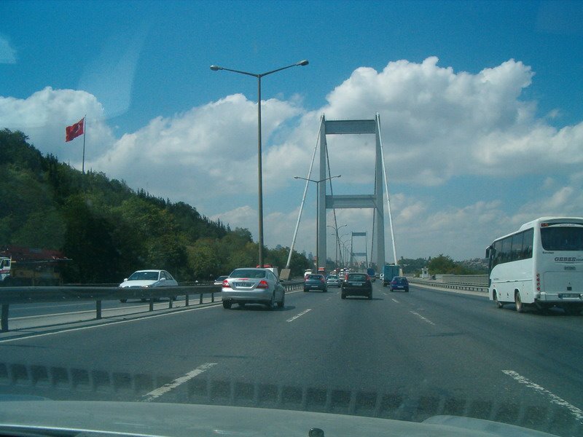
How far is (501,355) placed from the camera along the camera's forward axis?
11.0 metres

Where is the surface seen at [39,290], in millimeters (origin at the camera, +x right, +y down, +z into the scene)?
(-6211, 1771, 14500)

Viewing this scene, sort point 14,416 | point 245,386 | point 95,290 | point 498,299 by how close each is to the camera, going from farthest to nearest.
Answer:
point 498,299
point 95,290
point 245,386
point 14,416

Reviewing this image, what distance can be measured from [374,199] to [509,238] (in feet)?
174

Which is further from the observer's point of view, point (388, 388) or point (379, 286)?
point (379, 286)

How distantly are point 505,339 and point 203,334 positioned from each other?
276 inches

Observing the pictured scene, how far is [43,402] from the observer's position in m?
4.83

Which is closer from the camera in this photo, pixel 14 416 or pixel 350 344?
pixel 14 416

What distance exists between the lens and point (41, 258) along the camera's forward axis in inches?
1510

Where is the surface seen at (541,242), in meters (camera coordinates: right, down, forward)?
(8.69, 0.85, 20.47)

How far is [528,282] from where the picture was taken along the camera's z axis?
21203 millimetres

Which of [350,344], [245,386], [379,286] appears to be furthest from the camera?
[379,286]

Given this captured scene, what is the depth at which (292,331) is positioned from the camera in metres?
14.6

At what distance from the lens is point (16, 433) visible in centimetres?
375

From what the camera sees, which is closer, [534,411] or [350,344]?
[534,411]

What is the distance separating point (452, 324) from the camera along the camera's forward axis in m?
17.2

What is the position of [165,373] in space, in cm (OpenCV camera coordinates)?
(-182, 226, 852)

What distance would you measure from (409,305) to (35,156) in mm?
48777

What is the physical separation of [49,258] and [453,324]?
30.6 meters

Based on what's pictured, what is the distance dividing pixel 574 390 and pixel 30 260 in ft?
117

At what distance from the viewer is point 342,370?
29.7 ft

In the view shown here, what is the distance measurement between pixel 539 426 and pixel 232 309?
16.4 m

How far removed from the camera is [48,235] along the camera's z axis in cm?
4484
